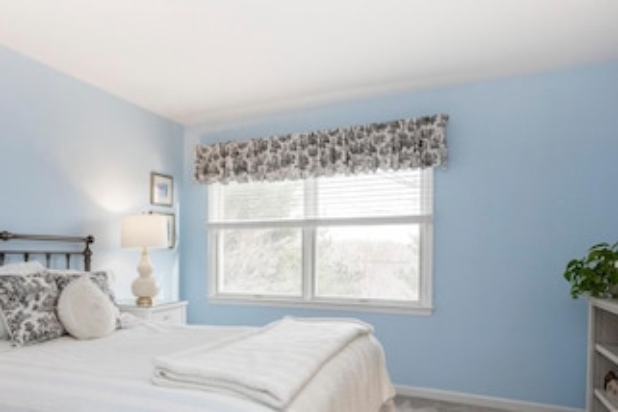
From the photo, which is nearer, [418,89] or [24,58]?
[24,58]

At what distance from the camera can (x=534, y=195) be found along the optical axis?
405 cm

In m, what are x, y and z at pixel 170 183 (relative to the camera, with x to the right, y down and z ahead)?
(-1.34, -0.21, 4.68)

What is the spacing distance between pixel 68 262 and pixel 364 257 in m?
2.42

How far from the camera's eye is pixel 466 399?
4017 mm

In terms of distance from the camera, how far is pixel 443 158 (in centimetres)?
413

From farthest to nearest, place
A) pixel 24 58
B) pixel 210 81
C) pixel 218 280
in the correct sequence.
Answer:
pixel 218 280 → pixel 210 81 → pixel 24 58

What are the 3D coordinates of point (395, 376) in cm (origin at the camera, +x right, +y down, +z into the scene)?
(69, 141, 417)

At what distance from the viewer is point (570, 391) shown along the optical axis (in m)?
3.84

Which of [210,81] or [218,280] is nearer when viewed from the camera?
[210,81]

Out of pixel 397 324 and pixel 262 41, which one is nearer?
pixel 262 41

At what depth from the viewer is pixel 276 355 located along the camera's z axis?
189 centimetres

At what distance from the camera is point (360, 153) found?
4.31 metres

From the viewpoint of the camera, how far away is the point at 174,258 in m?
4.71

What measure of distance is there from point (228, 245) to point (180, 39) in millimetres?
2164

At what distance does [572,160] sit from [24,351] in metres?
3.79

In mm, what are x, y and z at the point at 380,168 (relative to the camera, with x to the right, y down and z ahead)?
(525, -275, 4257)

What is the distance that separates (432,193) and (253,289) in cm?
176

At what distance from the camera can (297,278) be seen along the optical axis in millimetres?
4533

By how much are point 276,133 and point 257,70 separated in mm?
1035

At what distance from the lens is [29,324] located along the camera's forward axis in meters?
2.24

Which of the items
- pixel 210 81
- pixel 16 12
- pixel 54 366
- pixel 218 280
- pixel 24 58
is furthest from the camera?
pixel 218 280

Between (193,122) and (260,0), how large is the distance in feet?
7.54
